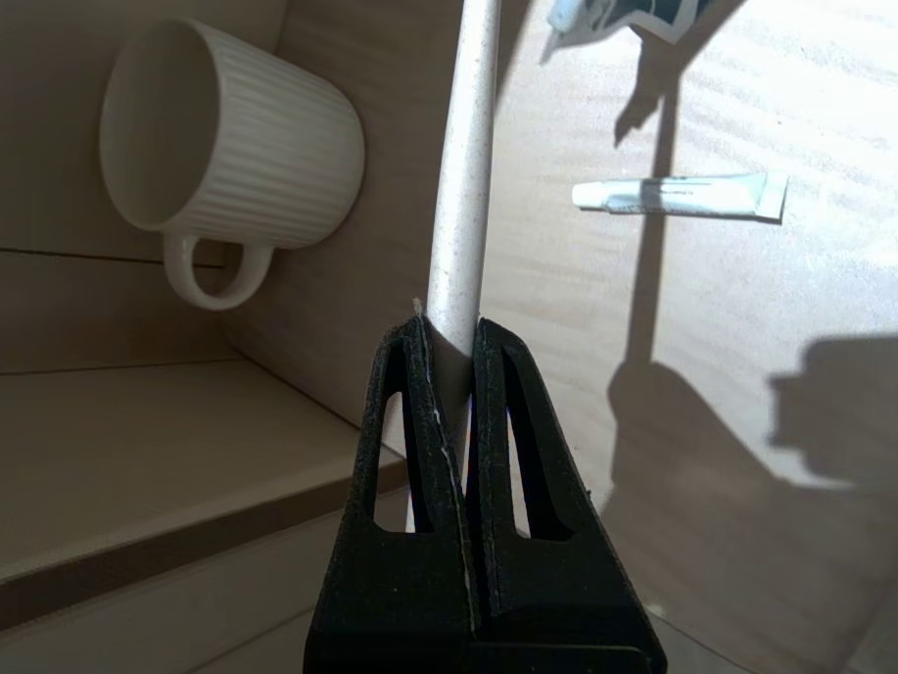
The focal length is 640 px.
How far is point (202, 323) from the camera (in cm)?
38.6
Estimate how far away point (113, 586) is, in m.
0.202
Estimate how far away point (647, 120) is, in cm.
24.5
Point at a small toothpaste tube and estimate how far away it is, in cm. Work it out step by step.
Position in the image: (679, 195)
Endpoints: (574, 186), (785, 199)
Apparent size = √((785 - 574)² + (199 - 186)²) = 211 px
True size ≈ 7.5 cm
Distance from the camera = focal length × true size / apparent size = 640 × 7.5 / 211 = 22.7 cm
